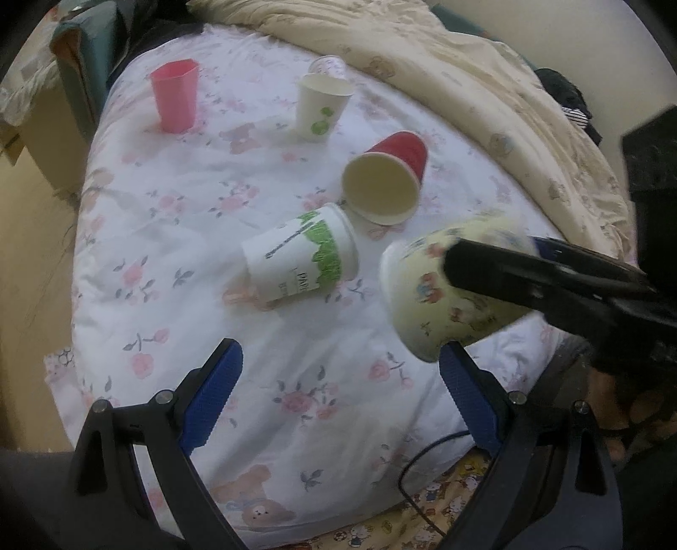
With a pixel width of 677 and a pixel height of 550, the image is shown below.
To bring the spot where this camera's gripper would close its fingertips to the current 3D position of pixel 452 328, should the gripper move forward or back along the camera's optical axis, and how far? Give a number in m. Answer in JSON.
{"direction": "back", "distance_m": 0.023}

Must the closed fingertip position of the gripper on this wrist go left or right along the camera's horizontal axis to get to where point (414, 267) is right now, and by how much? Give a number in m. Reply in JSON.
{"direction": "right", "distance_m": 0.035}

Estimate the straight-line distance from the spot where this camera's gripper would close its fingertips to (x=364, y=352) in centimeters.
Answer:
10.3

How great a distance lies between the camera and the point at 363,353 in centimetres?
22.4

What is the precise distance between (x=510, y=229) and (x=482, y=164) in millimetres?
384

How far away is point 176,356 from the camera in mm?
168

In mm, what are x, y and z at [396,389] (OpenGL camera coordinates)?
(50, -106, -213)

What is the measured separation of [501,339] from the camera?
0.263 meters

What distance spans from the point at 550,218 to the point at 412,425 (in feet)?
1.579

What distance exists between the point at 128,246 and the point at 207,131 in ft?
0.605

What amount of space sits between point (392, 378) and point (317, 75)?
36.0 centimetres

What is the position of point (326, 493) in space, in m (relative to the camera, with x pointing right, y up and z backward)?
(-0.011, -0.174, -0.150)

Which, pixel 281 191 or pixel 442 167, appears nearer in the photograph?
pixel 281 191

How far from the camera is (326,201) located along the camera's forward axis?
0.921ft

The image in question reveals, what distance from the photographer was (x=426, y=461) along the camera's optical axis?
18.5 cm

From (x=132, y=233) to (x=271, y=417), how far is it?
0.213 m

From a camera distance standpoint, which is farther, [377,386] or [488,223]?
[377,386]

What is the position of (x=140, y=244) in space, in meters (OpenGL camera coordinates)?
(-0.190, 0.026, -0.194)

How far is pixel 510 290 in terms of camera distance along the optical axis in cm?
7.9

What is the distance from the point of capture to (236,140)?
0.281 metres

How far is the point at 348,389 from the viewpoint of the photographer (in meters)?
0.205

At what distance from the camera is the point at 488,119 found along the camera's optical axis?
37.5cm

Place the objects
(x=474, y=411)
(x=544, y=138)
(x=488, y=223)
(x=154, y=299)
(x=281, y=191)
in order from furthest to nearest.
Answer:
(x=544, y=138)
(x=281, y=191)
(x=154, y=299)
(x=488, y=223)
(x=474, y=411)

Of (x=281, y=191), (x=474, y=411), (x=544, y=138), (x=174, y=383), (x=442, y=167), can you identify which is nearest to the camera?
(x=474, y=411)

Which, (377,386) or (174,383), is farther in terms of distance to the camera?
(377,386)

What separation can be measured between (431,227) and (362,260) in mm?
112

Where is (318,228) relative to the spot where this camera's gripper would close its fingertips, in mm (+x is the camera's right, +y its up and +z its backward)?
(-16, 67, -62)
